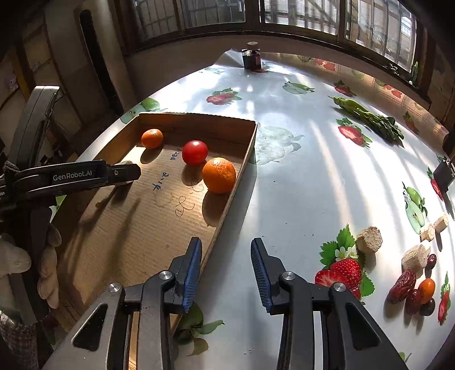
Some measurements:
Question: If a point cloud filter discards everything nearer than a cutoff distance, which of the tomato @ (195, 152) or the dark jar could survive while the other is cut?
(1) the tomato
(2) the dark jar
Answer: (2)

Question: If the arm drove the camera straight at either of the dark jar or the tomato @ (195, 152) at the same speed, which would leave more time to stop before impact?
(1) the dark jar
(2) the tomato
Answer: (1)

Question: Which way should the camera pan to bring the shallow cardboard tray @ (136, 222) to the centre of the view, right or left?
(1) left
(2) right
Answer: (1)

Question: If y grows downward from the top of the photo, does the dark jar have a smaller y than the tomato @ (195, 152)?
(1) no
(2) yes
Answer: (2)

